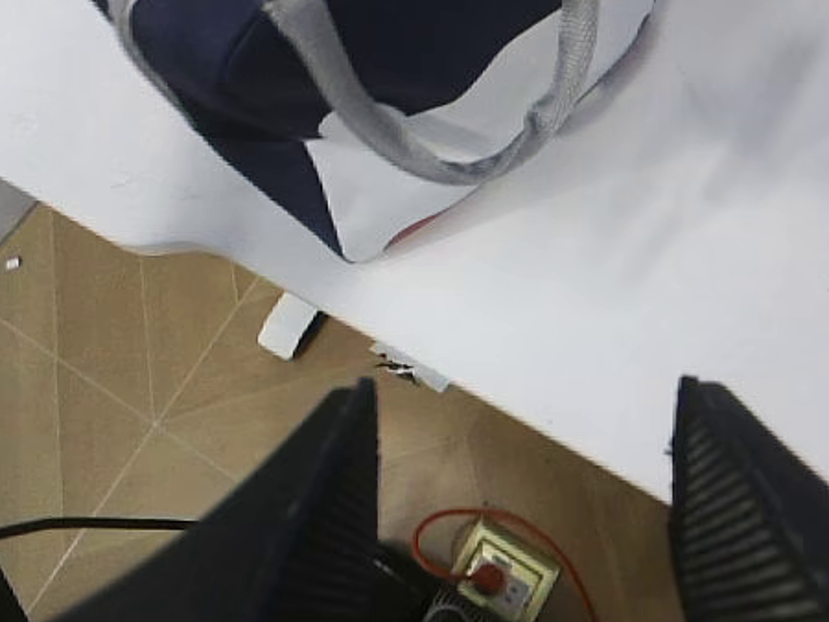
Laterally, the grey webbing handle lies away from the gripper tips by 2.9 inches left.
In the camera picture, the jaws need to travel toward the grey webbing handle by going up.
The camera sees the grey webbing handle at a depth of 12.9 inches.
